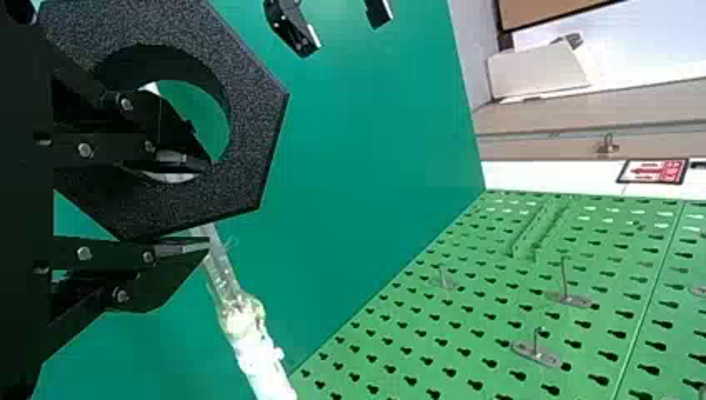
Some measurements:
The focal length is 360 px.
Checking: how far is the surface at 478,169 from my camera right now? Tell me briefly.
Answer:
Along the camera's viewing axis, the surface at 478,169 is 1165 millimetres out.
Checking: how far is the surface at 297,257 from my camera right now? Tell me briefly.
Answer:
Along the camera's viewing axis, the surface at 297,257 is 737 millimetres out.
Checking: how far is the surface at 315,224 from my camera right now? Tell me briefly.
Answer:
Along the camera's viewing axis, the surface at 315,224 is 761 millimetres out.
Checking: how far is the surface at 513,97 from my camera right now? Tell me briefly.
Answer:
Along the camera's viewing axis, the surface at 513,97 is 2639 millimetres out.
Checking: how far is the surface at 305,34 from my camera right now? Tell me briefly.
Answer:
Along the camera's viewing axis, the surface at 305,34 is 302 millimetres out.
